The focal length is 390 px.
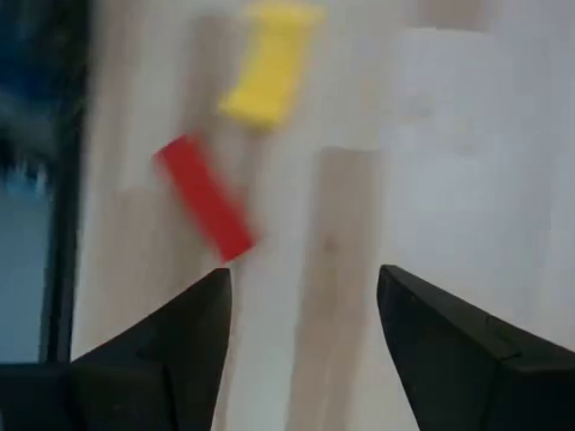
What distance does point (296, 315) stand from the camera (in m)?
0.234

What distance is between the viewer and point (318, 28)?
22.8 centimetres

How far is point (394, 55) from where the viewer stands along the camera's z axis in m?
0.227

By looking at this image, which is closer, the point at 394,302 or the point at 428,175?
the point at 394,302

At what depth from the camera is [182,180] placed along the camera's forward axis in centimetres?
23.4

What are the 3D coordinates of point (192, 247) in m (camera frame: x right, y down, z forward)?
(-0.058, 0.019, 0.235)

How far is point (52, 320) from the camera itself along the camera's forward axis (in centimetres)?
24.1

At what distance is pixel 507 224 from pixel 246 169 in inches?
6.05

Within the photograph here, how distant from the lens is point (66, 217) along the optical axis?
0.782 ft

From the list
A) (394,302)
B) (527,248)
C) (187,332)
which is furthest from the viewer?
(527,248)

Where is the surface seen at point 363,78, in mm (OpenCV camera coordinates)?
(44, -79, 228)

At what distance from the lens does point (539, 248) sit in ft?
0.744

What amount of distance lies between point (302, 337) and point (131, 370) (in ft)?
0.638

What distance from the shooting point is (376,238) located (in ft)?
0.756

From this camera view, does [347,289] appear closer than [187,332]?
No

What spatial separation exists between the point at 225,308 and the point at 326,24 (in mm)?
191

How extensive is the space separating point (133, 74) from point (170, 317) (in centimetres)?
20.7

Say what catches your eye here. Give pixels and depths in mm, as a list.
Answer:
- red brick (206, 198): 233 mm
- yellow arch block (270, 62): 228 mm
